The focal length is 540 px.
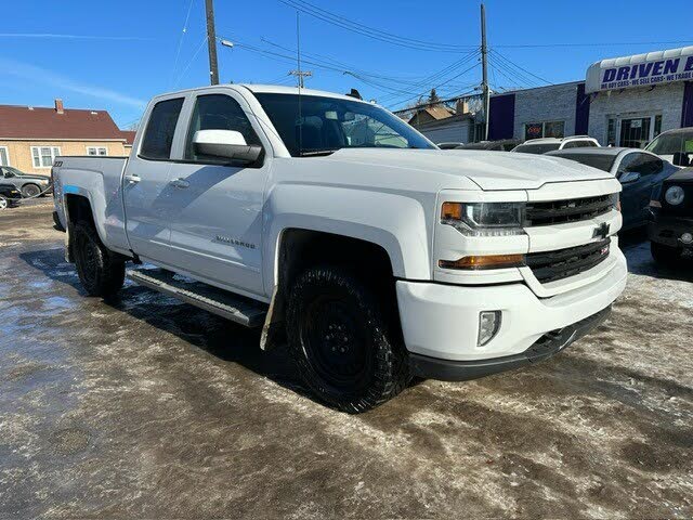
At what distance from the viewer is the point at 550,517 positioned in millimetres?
2312

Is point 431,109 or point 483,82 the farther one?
point 431,109

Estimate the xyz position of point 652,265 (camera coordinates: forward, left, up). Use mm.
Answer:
(7000, -3950, -77)

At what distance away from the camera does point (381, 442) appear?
294 cm

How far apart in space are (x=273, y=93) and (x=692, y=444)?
3359mm

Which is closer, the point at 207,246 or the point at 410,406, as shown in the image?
the point at 410,406

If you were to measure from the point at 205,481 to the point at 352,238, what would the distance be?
144 centimetres

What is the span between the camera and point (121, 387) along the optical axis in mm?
3777

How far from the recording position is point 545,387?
11.8 feet

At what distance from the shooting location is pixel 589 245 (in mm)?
3102

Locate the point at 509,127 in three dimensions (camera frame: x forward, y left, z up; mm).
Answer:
(24656, -7412, 6033)

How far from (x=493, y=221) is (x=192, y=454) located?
6.46 feet

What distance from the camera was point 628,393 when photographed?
11.4ft

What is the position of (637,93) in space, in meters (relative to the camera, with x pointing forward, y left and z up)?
(19.41, -10.41, 5.95)

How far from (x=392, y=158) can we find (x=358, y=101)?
169 centimetres

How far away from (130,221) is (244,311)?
191 cm

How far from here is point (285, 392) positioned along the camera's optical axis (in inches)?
142

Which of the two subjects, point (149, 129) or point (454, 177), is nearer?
point (454, 177)

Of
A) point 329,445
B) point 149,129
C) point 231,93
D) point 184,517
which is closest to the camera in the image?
point 184,517

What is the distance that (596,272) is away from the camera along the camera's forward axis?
10.4ft

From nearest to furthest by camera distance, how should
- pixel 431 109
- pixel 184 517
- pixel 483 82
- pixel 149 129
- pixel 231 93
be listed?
pixel 184 517 < pixel 231 93 < pixel 149 129 < pixel 483 82 < pixel 431 109

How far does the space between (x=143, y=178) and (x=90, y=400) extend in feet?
6.46

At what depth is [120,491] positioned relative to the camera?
2594 millimetres
